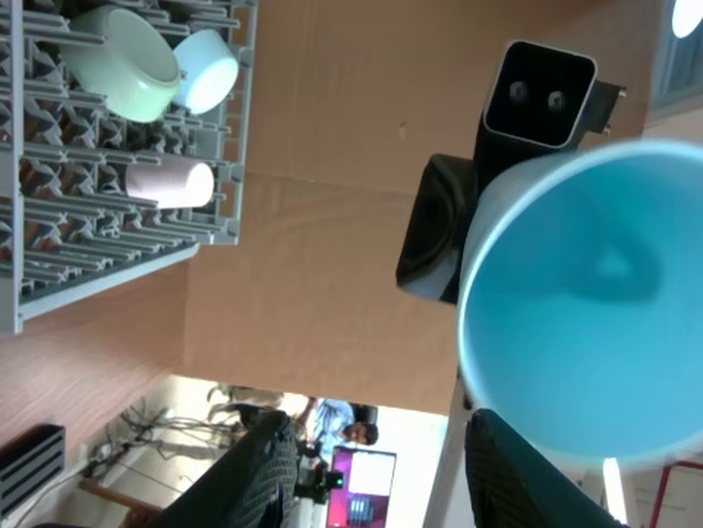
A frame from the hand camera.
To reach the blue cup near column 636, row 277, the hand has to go right.
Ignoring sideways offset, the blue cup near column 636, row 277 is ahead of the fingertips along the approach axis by 0.063 metres.
